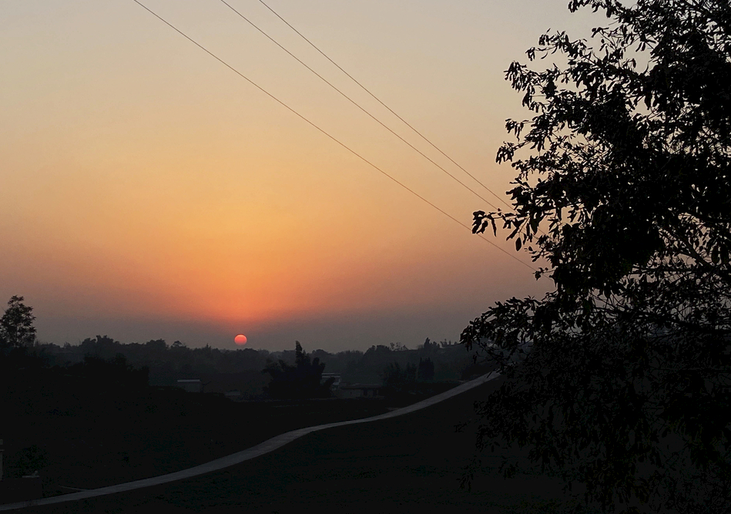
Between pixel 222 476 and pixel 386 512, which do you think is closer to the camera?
pixel 386 512

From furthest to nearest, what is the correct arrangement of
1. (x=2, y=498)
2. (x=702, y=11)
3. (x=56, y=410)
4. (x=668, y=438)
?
1. (x=56, y=410)
2. (x=668, y=438)
3. (x=2, y=498)
4. (x=702, y=11)

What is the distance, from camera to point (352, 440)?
55750 millimetres

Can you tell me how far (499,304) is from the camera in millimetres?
9210

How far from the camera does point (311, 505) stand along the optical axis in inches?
1164

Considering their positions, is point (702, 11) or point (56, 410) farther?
point (56, 410)

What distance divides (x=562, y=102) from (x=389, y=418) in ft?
198

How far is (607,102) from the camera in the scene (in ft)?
30.5

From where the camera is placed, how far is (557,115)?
10.0 m

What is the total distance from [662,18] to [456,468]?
3716 centimetres

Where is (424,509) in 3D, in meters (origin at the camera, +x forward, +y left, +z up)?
(28.29, -2.45, -10.56)

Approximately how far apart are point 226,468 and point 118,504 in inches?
566

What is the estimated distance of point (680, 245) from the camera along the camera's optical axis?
8759 millimetres

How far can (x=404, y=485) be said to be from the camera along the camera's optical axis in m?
36.0

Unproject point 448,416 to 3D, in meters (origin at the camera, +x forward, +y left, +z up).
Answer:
(65.43, -8.03, -15.39)

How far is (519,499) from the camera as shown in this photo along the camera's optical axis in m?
31.5

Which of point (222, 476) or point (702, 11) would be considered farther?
point (222, 476)

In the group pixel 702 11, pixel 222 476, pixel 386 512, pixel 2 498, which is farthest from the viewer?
pixel 222 476

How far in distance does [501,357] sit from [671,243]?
270 cm

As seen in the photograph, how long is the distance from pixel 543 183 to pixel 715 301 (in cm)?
292

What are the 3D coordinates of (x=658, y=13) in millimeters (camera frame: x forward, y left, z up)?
(9403, -4034, 3354)

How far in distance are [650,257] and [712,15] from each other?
321cm

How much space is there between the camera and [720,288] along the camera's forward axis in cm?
883
